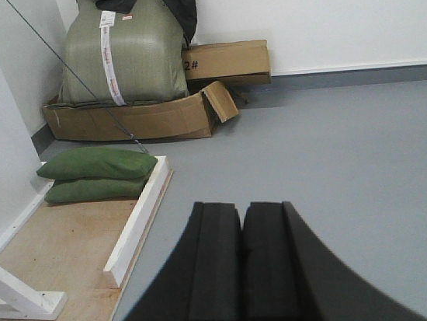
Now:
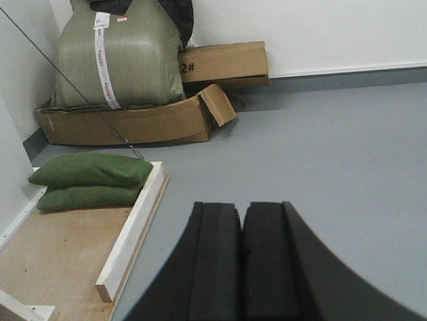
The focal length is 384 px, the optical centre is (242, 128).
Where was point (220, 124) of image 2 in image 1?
[223, 121]
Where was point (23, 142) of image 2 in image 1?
[31, 137]
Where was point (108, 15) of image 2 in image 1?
[113, 13]
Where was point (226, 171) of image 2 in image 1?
[228, 165]
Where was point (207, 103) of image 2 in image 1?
[210, 100]
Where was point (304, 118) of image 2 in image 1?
[305, 115]
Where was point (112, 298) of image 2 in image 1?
[118, 284]
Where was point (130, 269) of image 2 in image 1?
[136, 258]
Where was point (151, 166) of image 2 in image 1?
[156, 160]
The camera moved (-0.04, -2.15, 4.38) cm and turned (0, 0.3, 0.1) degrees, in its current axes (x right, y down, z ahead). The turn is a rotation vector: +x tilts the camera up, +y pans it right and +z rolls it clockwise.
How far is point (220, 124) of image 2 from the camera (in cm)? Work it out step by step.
Same point in image 1: (223, 121)
Lens distortion: small
Without the rotation = (223, 121) rotated by (0, -0.3, -0.1) degrees = (221, 121)
Disparity in y = 121 - 124 = -3 px, too small to triangulate
Depth by eye ≈ 193.3 cm
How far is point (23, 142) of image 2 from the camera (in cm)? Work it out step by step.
Same point in image 1: (31, 137)
Lens distortion: small
Without the rotation = (31, 137) rotated by (0, -0.3, -0.1) degrees = (28, 137)
Disparity in x = 28 - 23 = 5 px, too small to triangulate
Depth by eye ≈ 202.0 cm
